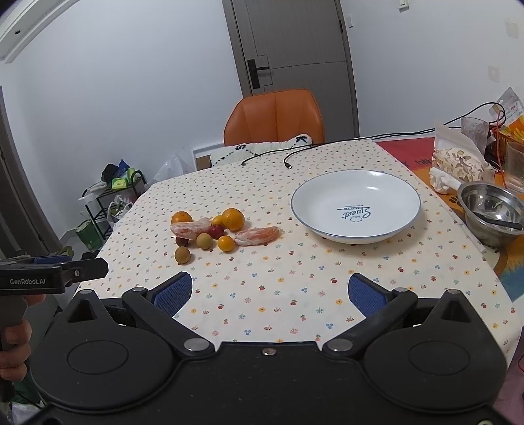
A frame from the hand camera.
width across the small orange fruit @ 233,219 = 4.0 cm
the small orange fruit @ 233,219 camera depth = 39.7 cm
